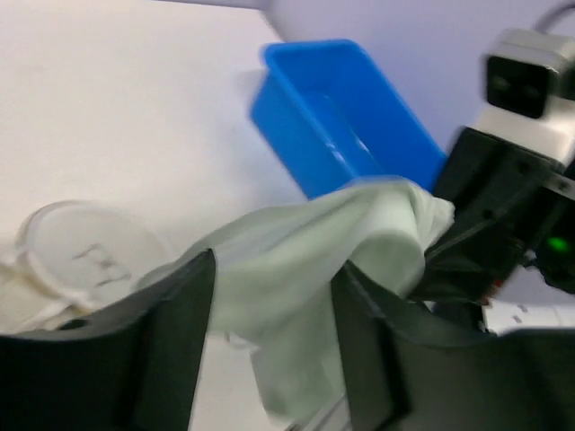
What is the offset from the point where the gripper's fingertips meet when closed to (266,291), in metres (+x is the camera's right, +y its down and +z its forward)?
(-0.003, 0.014, 0.003)

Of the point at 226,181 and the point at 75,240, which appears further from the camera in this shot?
the point at 226,181

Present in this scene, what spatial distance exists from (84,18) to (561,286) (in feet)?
2.28

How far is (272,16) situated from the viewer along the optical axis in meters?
0.86

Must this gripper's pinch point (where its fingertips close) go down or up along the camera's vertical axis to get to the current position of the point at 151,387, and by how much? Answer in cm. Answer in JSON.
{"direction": "down", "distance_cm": 2.2}

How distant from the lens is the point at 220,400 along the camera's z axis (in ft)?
1.29

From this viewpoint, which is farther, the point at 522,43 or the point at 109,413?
the point at 522,43

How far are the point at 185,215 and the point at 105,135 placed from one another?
150mm

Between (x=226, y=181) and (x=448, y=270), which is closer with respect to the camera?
(x=448, y=270)

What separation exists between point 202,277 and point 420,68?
707 mm

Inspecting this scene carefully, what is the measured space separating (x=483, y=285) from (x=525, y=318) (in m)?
0.30

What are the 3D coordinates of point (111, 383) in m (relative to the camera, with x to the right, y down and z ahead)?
(-0.032, 0.030, 0.063)

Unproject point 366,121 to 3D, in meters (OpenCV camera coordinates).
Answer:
(0.174, -0.210, 0.764)

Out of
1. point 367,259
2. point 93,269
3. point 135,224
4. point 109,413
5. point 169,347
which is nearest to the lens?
point 109,413

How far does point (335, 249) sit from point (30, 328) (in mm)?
250

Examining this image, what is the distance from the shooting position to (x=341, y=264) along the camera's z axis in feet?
0.43

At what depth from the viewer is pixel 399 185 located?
0.13 meters

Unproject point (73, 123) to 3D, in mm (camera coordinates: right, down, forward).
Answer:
(-273, -121, 446)

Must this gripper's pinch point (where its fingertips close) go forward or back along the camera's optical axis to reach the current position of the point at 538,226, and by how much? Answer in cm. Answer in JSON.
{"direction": "forward", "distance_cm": 6.8}

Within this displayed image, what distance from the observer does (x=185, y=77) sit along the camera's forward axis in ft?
1.94

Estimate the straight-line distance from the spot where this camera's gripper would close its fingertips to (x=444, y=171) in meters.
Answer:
0.14

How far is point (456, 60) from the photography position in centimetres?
64.2

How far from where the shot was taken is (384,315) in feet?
0.27

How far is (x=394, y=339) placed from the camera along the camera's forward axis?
0.06m

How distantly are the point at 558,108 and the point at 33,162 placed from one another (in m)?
0.49

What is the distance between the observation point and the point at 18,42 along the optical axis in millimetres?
455

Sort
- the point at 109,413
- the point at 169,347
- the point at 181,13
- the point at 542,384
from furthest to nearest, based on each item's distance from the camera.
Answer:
1. the point at 181,13
2. the point at 169,347
3. the point at 109,413
4. the point at 542,384
